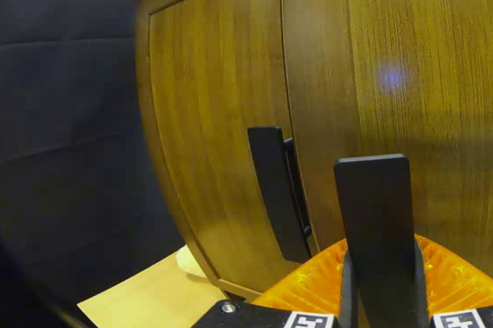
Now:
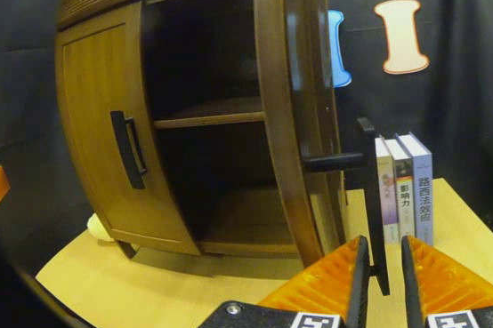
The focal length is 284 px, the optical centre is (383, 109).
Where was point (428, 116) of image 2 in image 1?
out of view
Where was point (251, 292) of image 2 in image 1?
hidden
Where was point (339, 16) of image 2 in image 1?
out of view
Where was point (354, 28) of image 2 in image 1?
out of view
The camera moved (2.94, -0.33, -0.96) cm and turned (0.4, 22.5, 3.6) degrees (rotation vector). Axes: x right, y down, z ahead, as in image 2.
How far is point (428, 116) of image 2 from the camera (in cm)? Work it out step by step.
In image 1: out of view, so can't triangulate
Depth ≈ 108.4 cm
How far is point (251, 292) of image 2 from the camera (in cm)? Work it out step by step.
In image 1: hidden, so can't triangulate
Depth ≈ 39.5 cm
